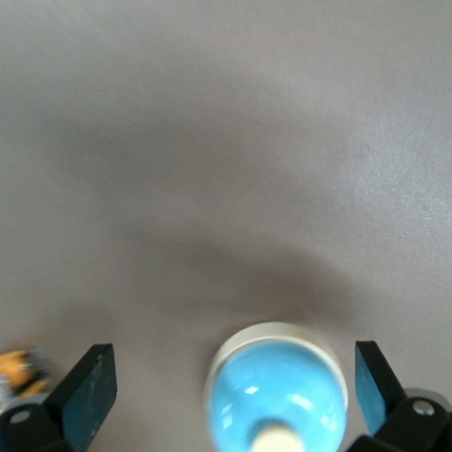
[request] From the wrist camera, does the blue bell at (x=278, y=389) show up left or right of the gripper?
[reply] right
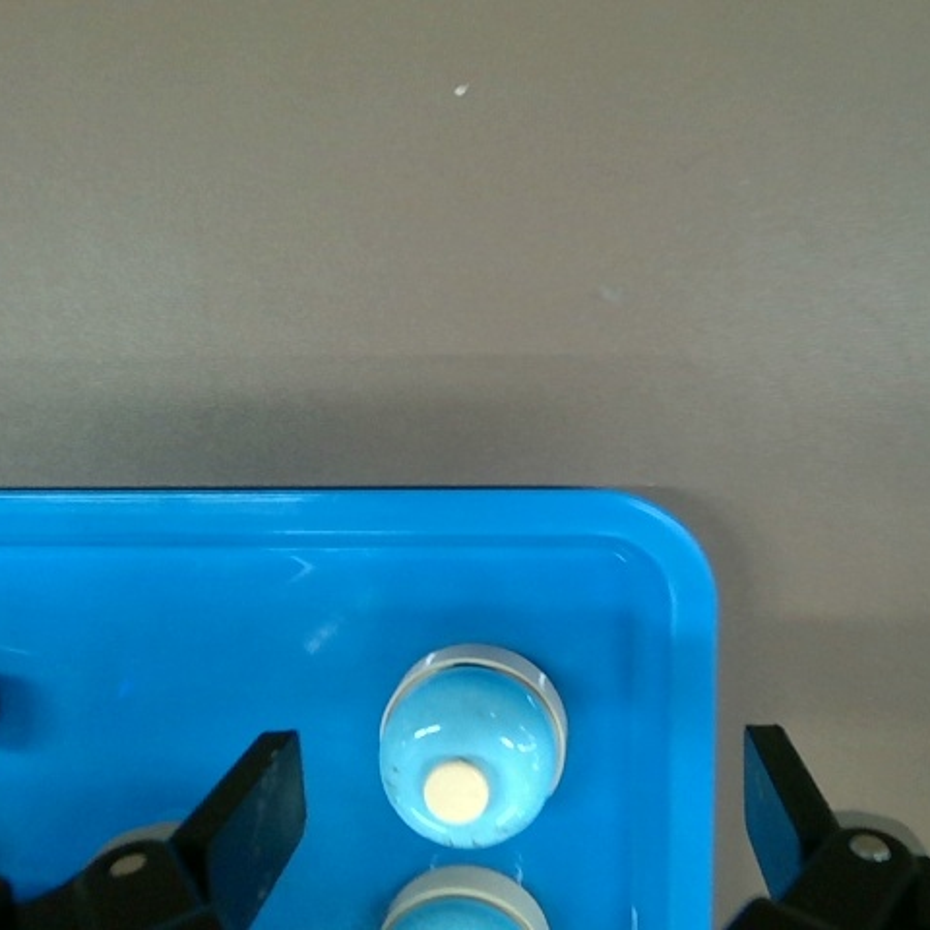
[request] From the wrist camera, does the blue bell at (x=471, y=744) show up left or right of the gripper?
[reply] left
